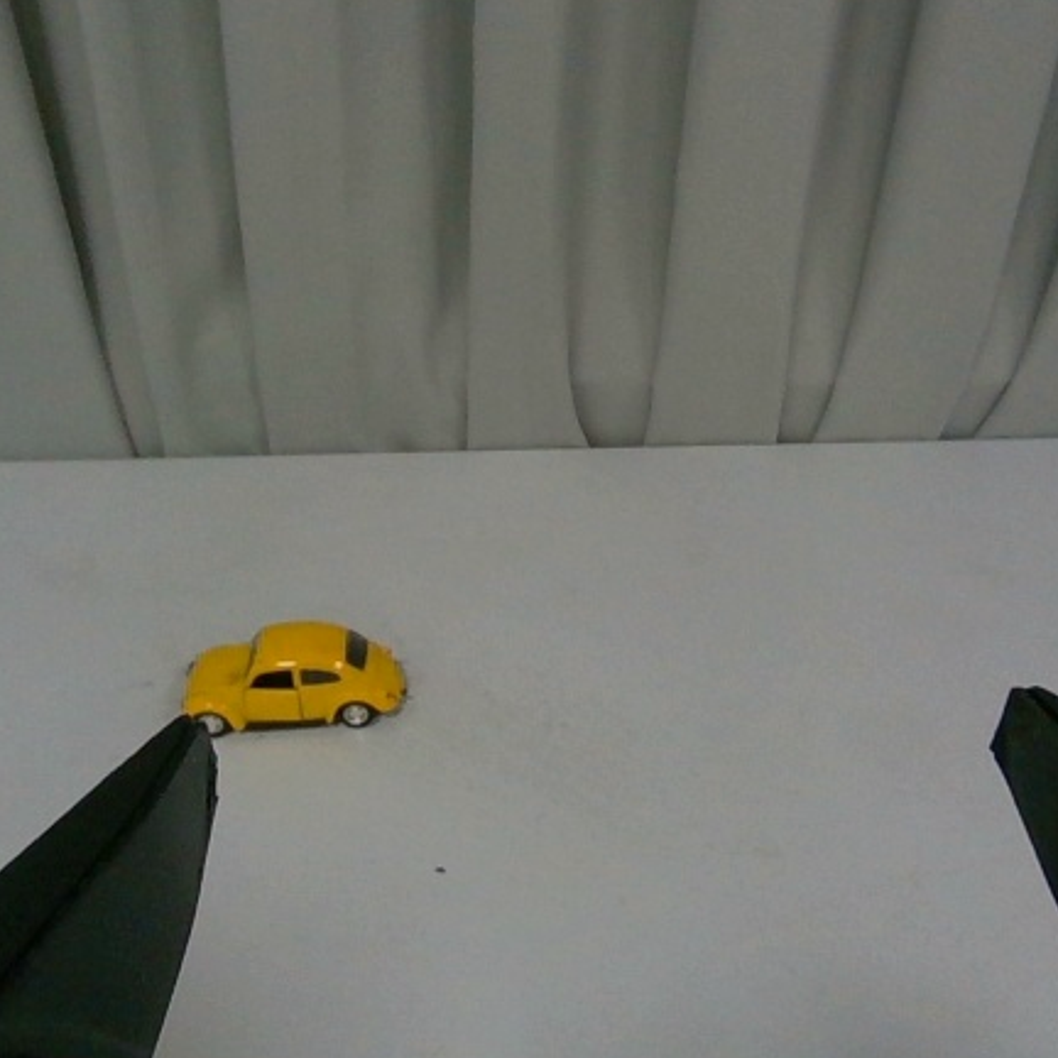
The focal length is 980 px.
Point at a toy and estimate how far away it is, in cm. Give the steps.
Pixel: (307, 674)
Edges: (190, 683), (403, 669)
Size in pixels = sqrt((403 - 190)^2 + (683 - 669)^2) = 213 px
Real size ≈ 9.9 cm
Distance from the camera = focal length * real size / size in pixels = 980 * 9.9 / 213 = 45.5 cm
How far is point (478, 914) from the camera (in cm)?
38.2
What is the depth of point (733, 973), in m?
0.357
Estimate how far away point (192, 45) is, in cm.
52.6
